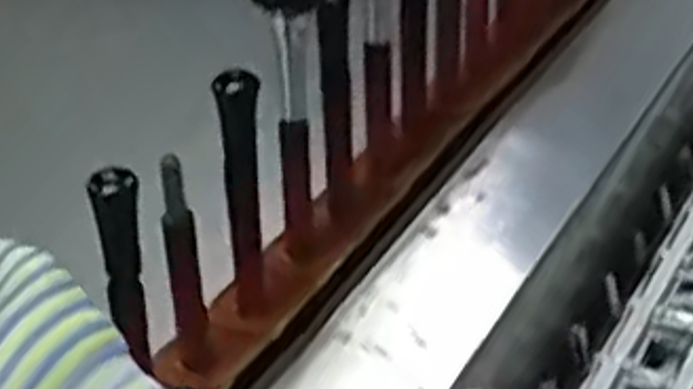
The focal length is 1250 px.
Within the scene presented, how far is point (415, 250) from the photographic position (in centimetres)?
77.1

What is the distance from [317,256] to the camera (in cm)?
72.5

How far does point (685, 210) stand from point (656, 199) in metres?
0.026

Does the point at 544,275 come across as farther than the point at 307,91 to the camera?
Yes

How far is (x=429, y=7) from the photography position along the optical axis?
806 millimetres

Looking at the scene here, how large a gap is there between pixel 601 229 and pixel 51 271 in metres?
0.650

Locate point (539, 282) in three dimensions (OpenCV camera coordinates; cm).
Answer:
(14.1, 6.4, 93.4)

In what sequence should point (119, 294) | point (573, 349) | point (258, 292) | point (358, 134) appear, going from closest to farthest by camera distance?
point (119, 294) < point (258, 292) < point (358, 134) < point (573, 349)

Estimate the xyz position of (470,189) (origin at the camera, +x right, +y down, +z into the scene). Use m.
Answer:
(0.078, -0.003, 0.804)

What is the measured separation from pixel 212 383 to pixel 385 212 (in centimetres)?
18.9

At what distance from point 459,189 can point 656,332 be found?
0.191 metres

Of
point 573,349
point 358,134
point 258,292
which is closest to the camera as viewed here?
point 258,292

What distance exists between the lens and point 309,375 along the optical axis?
28.01 inches

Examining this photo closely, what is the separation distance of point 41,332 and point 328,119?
392mm

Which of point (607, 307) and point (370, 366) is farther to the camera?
point (607, 307)

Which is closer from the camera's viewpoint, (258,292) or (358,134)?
(258,292)

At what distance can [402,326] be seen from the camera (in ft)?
2.321

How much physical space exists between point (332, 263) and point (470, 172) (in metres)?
0.145

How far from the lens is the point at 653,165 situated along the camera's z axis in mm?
997

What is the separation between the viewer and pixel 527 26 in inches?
35.99

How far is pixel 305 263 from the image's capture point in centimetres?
71.9

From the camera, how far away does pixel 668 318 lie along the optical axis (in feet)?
2.957

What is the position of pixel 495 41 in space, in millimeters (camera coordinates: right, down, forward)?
(102, -106, 877)
